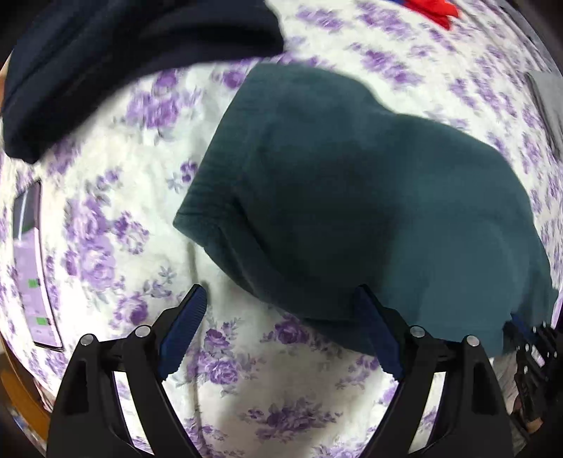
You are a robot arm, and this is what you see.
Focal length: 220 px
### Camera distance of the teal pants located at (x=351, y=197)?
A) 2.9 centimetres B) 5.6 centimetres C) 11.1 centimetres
C) 11.1 centimetres

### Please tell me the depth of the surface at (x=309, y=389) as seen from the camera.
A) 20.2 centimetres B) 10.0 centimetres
B) 10.0 centimetres

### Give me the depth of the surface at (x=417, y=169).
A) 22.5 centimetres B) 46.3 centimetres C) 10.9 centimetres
C) 10.9 centimetres

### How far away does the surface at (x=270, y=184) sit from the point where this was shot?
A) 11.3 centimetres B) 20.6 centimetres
A) 11.3 centimetres

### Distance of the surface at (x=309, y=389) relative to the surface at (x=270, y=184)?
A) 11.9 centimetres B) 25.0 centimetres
A) 11.9 centimetres

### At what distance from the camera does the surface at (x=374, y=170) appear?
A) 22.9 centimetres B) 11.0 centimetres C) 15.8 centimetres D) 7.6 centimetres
B) 11.0 centimetres

